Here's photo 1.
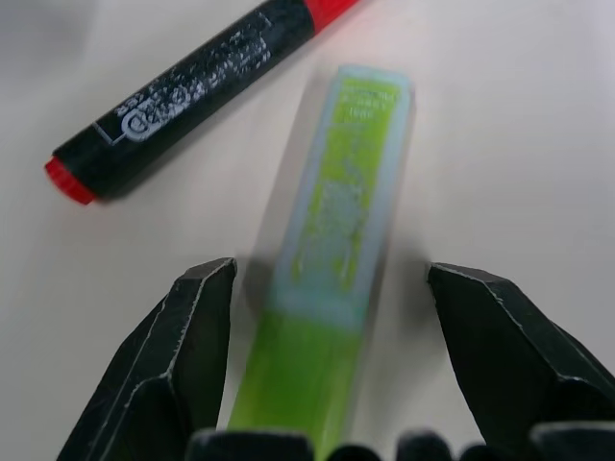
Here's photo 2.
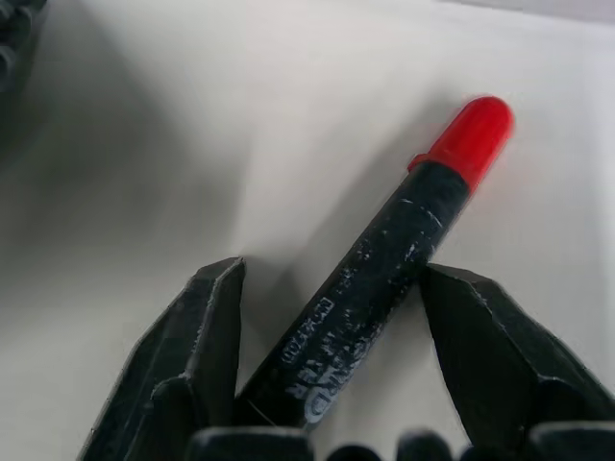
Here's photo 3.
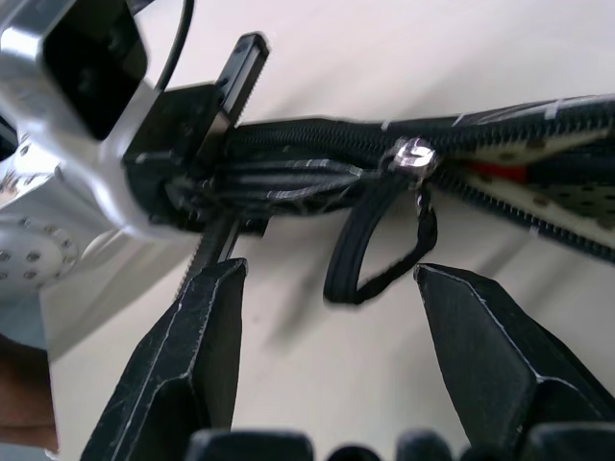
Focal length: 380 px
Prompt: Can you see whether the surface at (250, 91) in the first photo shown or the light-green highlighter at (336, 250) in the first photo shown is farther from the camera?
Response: the surface at (250, 91) in the first photo shown

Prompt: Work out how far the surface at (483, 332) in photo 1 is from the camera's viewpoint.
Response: roughly 0.074 metres

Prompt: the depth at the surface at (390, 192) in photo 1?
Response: roughly 0.111 metres

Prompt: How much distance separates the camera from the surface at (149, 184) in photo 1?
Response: roughly 0.119 metres

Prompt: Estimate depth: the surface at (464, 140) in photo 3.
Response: roughly 0.099 metres

